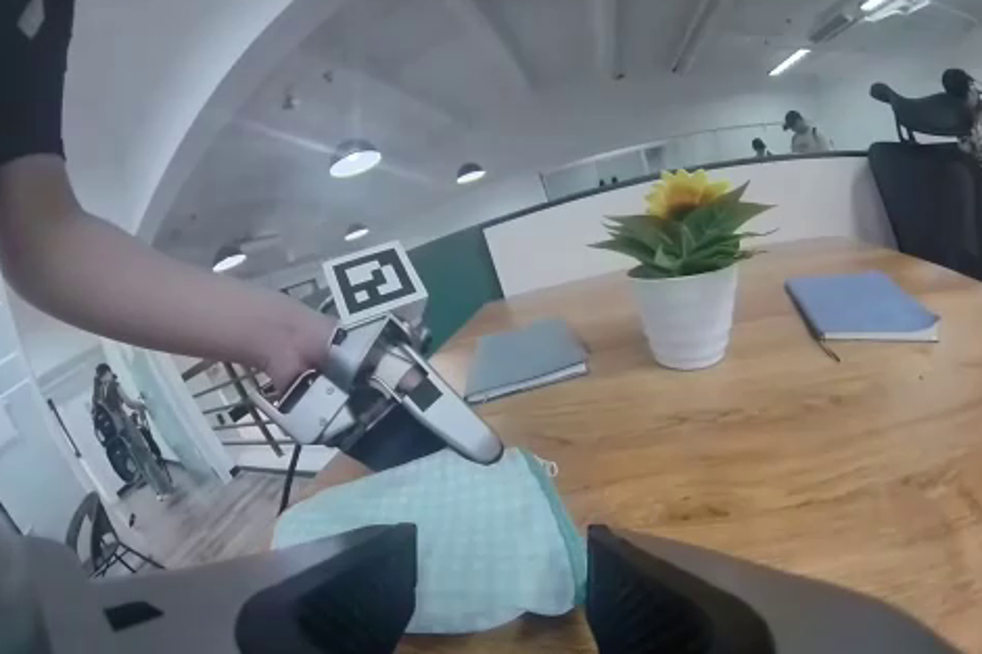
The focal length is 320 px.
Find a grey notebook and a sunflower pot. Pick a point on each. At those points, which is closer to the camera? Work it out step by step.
Grey notebook: at (533, 356), depth ≈ 41.2 cm
Sunflower pot: at (688, 312), depth ≈ 25.3 cm
Comparison: 25.3 < 41.2
Closer to the camera: sunflower pot
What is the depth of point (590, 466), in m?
0.22
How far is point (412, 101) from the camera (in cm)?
309.1
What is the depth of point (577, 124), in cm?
414.1
